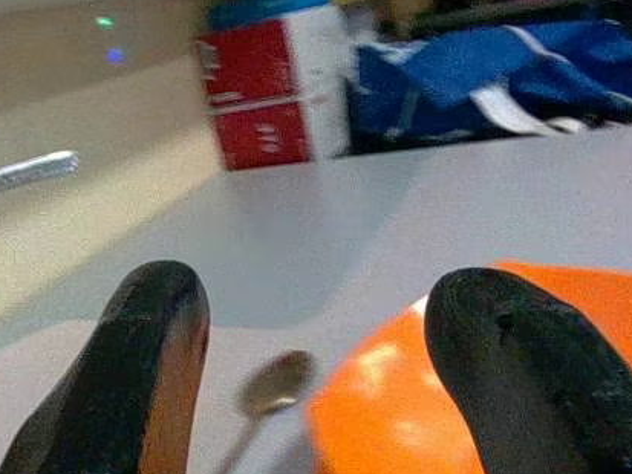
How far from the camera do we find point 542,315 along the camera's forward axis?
80 mm

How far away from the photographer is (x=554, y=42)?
0.812 metres

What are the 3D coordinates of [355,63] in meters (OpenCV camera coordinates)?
(0.059, -0.263, 0.960)

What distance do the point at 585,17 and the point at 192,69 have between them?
0.607m

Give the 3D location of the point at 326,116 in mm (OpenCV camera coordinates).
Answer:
(13, -169, 888)

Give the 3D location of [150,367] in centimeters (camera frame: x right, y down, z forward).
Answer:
(-1.8, 1.4, 6.7)

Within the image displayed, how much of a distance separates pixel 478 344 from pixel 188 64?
33.10 inches

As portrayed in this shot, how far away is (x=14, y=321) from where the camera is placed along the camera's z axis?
0.551m

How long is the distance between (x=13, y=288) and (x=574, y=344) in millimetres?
612

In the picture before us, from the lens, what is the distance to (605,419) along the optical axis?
2.49 inches

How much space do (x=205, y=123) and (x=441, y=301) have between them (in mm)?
825

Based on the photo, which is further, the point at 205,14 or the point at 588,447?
the point at 205,14

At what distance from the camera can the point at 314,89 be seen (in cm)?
86.3

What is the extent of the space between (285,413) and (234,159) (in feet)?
2.020

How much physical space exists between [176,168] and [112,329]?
2.562 feet

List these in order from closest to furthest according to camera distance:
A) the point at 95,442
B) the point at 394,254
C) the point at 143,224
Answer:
the point at 95,442
the point at 394,254
the point at 143,224

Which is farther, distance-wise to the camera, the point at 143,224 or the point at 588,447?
the point at 143,224

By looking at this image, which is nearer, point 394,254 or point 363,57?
point 394,254

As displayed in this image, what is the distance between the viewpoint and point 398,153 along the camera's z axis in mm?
781

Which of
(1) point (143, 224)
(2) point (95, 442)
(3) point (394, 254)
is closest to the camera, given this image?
(2) point (95, 442)

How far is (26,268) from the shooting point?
1.988 feet

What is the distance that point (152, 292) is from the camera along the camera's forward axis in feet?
0.274

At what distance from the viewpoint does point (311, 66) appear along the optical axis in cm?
85.8
